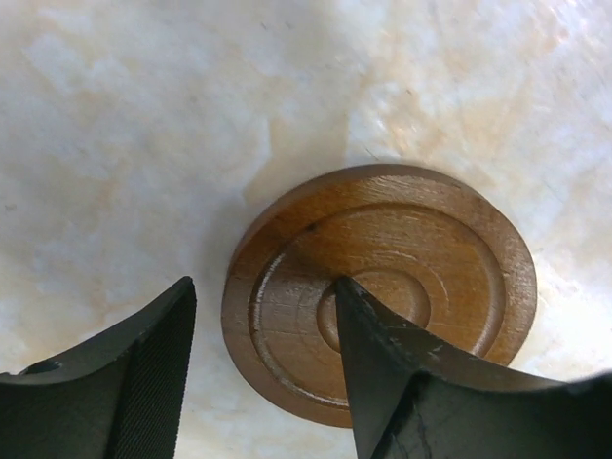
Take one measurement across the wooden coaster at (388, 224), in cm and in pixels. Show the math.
Real span ≈ 10.9 cm
Edge pixels: (226, 344), (515, 230)
Apparent span = √((515 − 226)² + (344 − 230)²) = 311 px
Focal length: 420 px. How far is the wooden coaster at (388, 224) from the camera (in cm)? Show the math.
Depth = focal length × real span ÷ apparent span = 420 × 10.9 ÷ 311 = 14.7 cm
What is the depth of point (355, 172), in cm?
13.4
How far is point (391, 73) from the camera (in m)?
0.123
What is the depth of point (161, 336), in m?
0.100
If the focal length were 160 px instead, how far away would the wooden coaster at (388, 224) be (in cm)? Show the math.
Depth = focal length × real span ÷ apparent span = 160 × 10.9 ÷ 311 = 5.6 cm
